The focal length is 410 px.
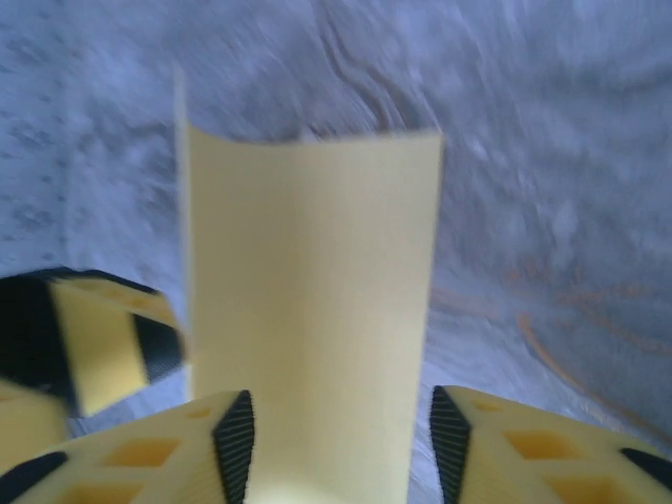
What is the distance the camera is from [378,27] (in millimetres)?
142

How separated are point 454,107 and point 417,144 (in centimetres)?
1.6

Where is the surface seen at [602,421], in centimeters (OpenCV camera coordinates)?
(6.2, 4.0, 9.5)

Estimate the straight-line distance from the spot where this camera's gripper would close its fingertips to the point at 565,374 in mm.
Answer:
56

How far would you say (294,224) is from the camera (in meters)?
0.180

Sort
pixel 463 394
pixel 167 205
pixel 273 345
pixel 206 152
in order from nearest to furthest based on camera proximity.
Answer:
pixel 463 394 → pixel 273 345 → pixel 206 152 → pixel 167 205

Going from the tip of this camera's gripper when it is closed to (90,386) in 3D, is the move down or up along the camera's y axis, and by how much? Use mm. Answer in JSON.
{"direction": "down", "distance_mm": 18}

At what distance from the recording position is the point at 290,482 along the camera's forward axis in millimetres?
188

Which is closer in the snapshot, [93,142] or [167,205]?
[167,205]

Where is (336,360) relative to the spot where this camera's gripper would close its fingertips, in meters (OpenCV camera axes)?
(-0.001, 0.008, 0.069)

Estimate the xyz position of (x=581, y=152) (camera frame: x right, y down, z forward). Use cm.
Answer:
(5.8, -2.4, 9.7)

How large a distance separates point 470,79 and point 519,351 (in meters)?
0.077

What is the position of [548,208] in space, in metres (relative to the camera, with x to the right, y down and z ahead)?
(0.053, -0.011, 0.103)

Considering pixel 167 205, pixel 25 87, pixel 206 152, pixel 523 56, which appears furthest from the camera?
pixel 25 87

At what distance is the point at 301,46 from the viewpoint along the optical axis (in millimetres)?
173

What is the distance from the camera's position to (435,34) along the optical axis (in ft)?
0.411

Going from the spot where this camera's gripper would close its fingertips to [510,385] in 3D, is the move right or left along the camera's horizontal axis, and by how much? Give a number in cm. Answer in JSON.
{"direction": "right", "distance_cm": 4.6}

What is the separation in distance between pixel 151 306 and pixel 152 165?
182 mm

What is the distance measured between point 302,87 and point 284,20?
1.41 inches

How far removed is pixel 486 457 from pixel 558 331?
5.3 cm

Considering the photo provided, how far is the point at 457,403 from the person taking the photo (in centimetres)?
7.9

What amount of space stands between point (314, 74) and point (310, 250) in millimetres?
72

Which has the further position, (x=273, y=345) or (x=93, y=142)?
(x=93, y=142)

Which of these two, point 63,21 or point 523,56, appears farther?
point 63,21

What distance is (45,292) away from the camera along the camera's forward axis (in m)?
0.160

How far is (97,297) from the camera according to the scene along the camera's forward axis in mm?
156

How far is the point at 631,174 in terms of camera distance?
0.294 ft
